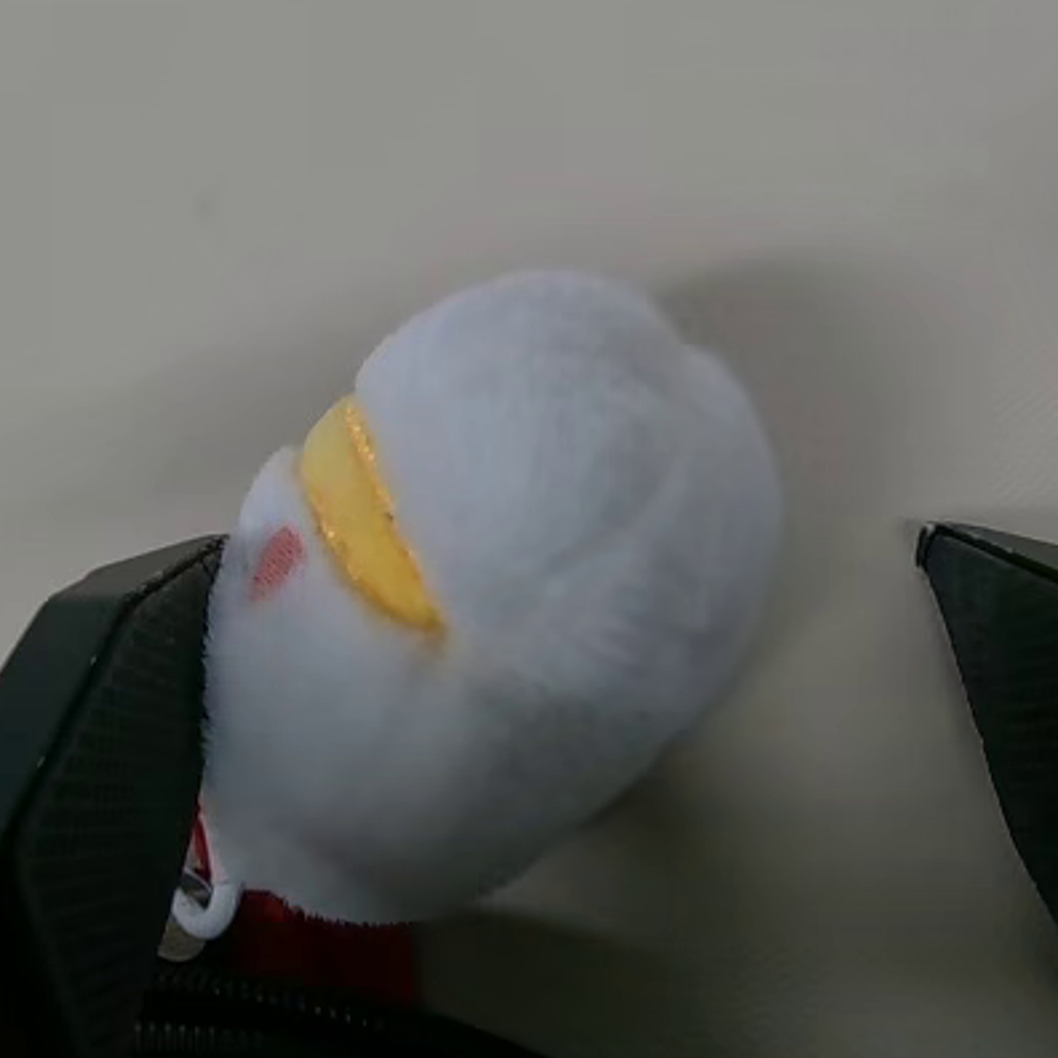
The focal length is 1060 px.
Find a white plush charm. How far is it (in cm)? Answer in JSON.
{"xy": [495, 581], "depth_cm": 8.1}
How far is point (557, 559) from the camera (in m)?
0.077
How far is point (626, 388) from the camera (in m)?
0.078
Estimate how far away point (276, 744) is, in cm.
8.4
